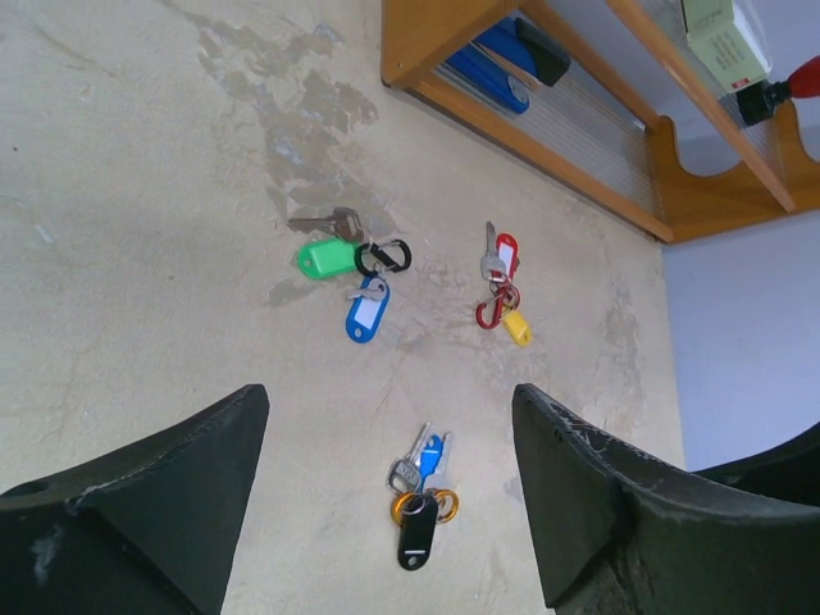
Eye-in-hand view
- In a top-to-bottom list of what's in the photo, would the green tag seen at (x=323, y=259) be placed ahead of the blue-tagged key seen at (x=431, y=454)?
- yes
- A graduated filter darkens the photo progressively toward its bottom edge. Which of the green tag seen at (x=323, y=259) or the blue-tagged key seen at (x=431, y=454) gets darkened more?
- the blue-tagged key
